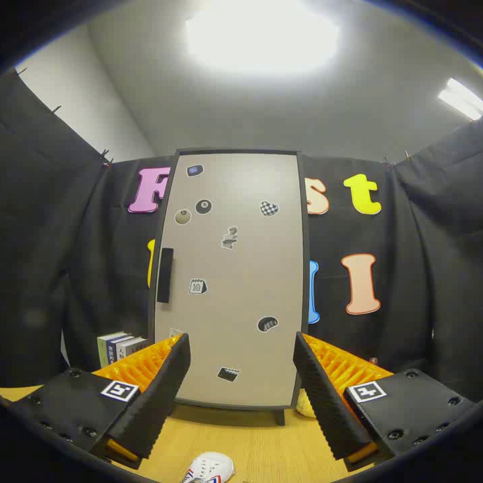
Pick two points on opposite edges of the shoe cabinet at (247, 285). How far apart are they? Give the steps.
Real size ~ 35.5 cm
Edge pixels: (154, 282), (304, 288)
Size in pixels = sqrt((304 - 154)**2 + (288 - 282)**2) = 150 px
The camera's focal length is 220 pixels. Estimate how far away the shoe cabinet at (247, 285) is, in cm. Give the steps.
Depth = focal length * real size / size in pixels = 220 * 35.5 / 150 = 52.1 cm
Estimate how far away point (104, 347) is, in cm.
54.8
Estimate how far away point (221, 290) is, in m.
0.50
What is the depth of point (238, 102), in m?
1.63
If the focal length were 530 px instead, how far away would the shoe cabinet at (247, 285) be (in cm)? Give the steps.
Depth = focal length * real size / size in pixels = 530 * 35.5 / 150 = 125.4 cm
